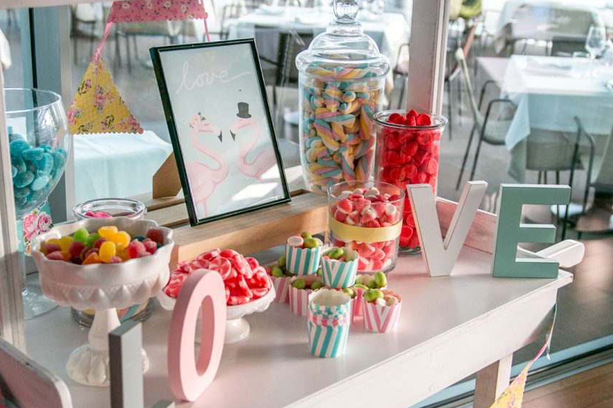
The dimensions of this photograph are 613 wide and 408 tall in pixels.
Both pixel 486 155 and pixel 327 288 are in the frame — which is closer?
pixel 327 288

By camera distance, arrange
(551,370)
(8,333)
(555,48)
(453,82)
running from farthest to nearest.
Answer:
(453,82) > (555,48) > (551,370) > (8,333)

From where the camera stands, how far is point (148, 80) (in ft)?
6.54

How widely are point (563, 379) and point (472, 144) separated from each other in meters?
1.25

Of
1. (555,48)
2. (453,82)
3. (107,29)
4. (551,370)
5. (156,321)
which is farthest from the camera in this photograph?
(453,82)

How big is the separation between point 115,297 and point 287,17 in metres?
2.38

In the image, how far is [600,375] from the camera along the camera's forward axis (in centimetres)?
232

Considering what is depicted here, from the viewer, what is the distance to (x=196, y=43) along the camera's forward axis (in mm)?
1102

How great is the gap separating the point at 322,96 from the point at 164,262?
51cm

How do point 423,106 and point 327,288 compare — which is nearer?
point 327,288

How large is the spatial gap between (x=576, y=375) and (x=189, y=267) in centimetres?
173

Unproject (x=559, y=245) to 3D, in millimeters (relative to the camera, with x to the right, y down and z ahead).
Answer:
(441, 73, 1303)

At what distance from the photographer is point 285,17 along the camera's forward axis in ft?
9.80

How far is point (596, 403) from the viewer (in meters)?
2.16

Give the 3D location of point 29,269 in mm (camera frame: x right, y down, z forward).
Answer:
(-416, 99, 1100)

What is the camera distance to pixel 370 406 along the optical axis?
935mm

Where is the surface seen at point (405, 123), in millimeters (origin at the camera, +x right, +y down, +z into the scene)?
(160, -131, 1208)

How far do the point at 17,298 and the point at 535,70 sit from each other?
239cm

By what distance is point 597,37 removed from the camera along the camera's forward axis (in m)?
2.64

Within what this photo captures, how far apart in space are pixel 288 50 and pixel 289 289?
6.62 feet

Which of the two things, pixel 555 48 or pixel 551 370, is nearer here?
pixel 551 370

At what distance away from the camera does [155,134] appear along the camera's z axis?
1.90m

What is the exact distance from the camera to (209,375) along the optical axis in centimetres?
85
